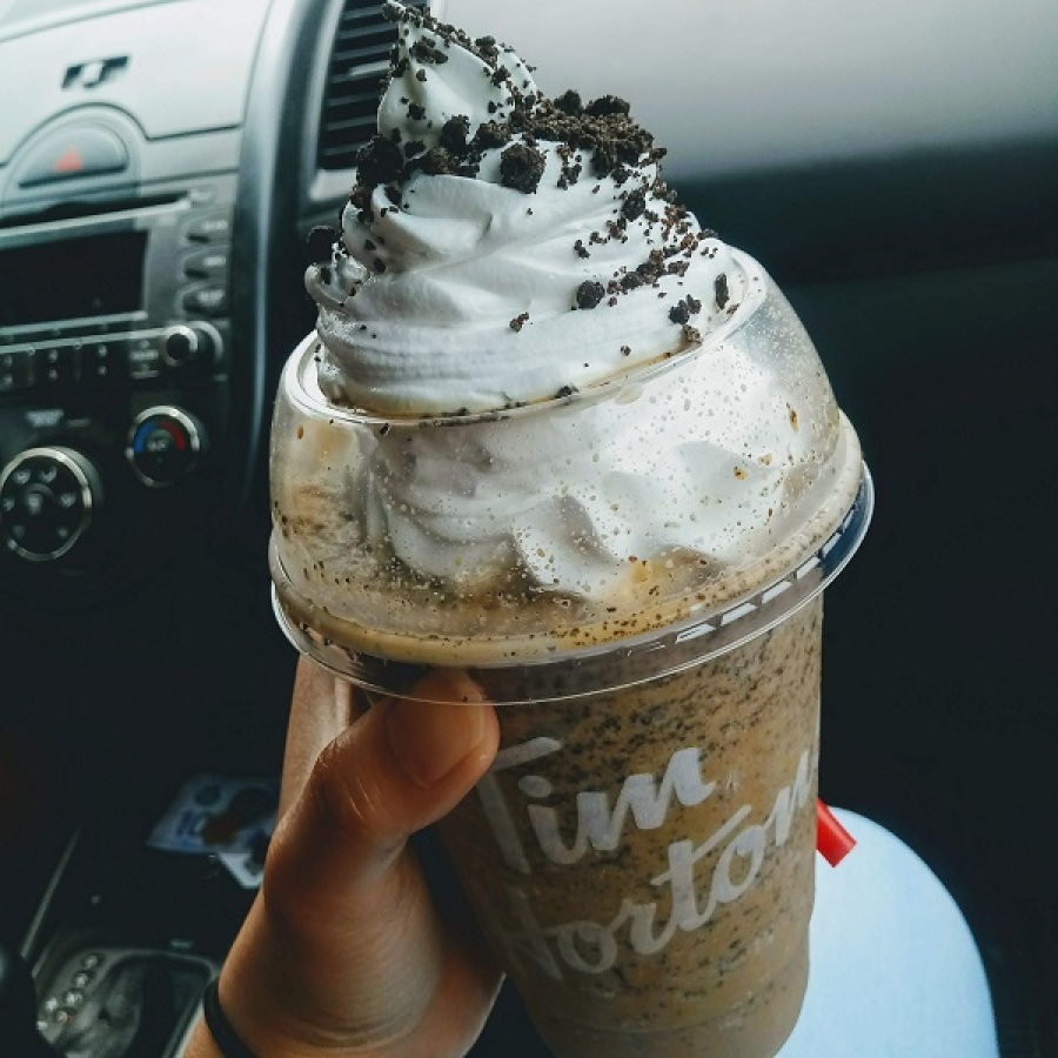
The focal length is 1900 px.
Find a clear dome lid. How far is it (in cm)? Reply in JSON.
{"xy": [567, 514], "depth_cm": 31.2}
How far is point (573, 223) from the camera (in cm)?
32.8
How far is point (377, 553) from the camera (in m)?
0.325
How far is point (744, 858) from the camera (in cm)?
36.3
